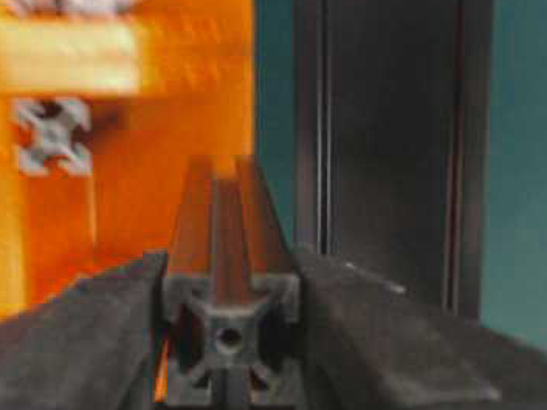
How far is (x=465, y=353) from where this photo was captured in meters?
0.10

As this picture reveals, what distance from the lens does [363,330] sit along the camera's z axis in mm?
112

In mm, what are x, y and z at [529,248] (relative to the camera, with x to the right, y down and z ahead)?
(105, 18, 420)

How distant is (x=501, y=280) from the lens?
0.42 m

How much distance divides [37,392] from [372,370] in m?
0.03

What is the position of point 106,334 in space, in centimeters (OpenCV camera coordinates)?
(-1.8, 1.4, 10.7)

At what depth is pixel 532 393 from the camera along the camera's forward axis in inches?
3.60

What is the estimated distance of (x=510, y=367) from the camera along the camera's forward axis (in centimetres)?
9.9

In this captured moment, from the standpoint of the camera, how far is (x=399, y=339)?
108 millimetres

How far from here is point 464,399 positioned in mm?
91

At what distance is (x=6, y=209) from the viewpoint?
0.29 metres

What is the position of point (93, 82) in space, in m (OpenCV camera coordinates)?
(-0.051, -0.035, 0.286)

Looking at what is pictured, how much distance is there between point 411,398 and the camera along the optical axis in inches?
3.64
